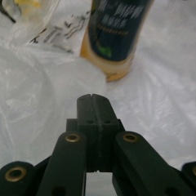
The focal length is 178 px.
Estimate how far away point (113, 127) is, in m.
0.081
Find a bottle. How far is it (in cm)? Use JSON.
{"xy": [115, 37], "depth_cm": 16.1}
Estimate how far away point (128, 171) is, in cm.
6.0
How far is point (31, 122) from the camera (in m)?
0.129
